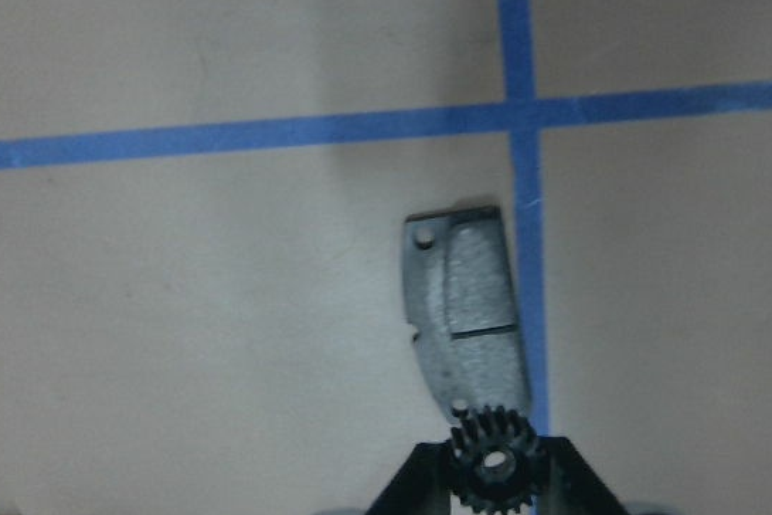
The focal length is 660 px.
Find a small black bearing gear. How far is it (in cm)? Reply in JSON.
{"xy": [496, 451], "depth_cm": 14.4}
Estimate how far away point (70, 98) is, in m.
0.214
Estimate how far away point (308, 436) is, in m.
0.269
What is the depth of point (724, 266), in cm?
24.4
